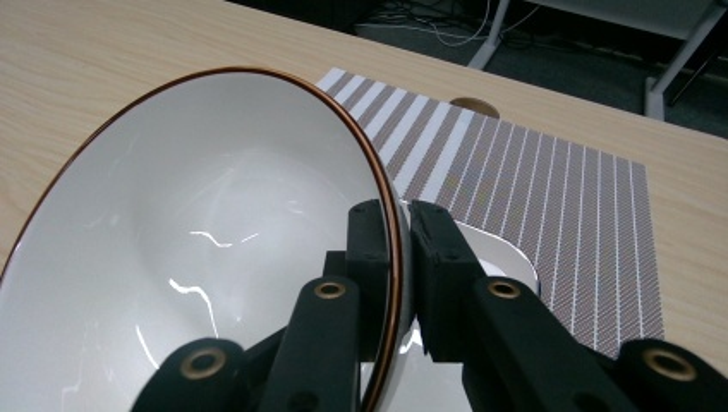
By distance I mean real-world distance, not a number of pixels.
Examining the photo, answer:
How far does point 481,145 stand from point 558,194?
0.074 meters

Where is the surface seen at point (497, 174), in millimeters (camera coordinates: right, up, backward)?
(106, 25, -296)

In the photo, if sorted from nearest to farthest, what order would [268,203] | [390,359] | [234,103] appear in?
[390,359] → [234,103] → [268,203]

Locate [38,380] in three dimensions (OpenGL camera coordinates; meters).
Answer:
(-0.085, -0.046, -0.097)

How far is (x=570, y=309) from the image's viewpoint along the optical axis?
221mm

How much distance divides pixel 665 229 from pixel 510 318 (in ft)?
0.946

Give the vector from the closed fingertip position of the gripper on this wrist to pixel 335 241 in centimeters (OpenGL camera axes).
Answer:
(-1.8, -0.5, -1.0)

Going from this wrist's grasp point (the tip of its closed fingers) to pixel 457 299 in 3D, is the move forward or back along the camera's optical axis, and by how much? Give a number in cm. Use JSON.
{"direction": "back", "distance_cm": 4.2}

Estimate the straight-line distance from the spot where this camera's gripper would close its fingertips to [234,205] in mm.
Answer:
55

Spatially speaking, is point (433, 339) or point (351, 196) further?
point (351, 196)

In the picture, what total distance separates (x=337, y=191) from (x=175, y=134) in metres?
0.048

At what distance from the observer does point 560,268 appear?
24.0 cm

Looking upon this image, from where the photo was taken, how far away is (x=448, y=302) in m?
0.071

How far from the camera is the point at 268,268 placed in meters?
0.132

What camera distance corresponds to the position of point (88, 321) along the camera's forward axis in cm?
10.4

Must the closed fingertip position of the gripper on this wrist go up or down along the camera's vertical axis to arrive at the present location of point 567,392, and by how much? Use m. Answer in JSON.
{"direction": "down", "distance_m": 0.017}

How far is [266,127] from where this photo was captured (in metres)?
0.103

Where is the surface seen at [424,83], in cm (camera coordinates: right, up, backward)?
(6.3, 12.5, -38.0)

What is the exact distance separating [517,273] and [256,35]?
37.6 cm

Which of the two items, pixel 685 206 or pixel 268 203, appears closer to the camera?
pixel 268 203

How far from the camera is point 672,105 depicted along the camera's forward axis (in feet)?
5.342

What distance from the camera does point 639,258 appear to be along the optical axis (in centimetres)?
25.1

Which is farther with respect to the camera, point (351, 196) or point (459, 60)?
point (459, 60)

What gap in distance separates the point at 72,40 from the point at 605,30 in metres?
2.187

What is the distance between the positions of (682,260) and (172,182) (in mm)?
312

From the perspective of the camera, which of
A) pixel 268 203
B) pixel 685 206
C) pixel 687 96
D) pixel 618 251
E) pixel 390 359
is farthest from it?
pixel 687 96

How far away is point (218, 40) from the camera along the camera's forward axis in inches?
16.07
